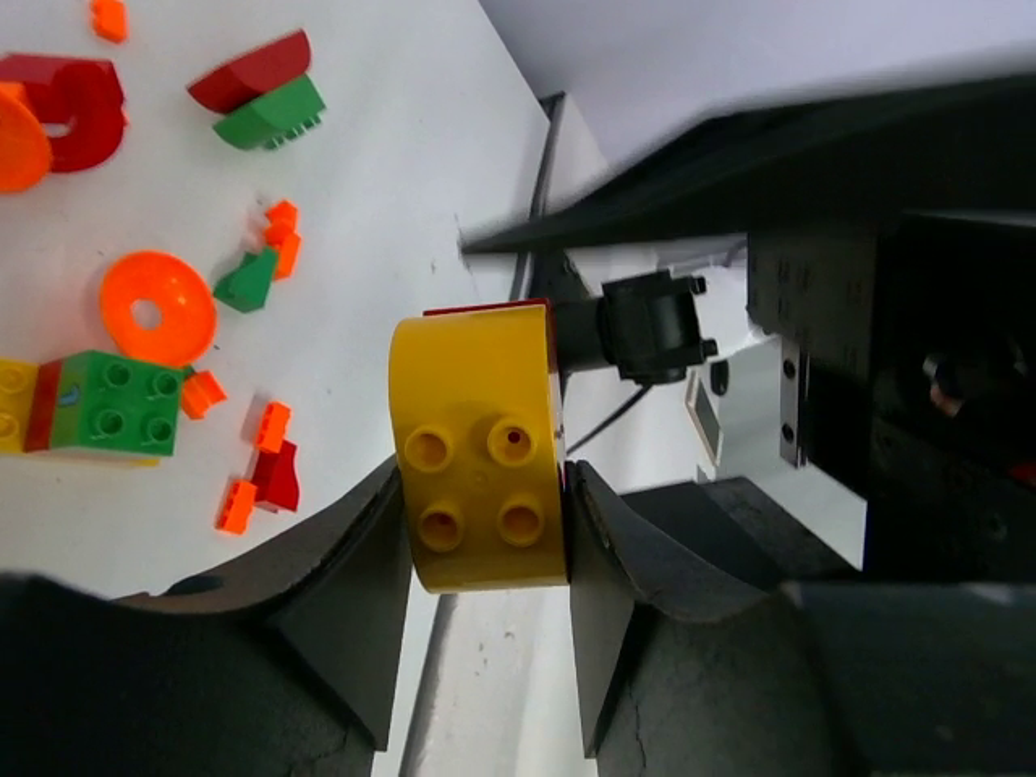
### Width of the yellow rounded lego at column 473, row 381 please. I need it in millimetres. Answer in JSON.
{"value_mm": 32}

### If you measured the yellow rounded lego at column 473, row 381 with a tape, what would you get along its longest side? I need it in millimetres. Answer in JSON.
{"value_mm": 57}

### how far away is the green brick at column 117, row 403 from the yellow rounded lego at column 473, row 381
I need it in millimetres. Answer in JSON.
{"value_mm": 148}

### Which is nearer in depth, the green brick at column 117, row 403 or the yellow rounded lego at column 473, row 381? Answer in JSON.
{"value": "yellow rounded lego"}

